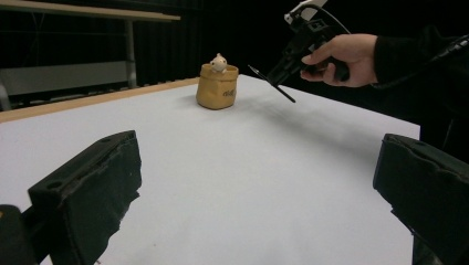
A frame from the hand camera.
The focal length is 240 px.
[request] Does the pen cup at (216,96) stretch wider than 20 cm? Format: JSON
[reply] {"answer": false}
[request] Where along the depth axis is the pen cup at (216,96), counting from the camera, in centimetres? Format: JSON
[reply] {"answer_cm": 47.1}
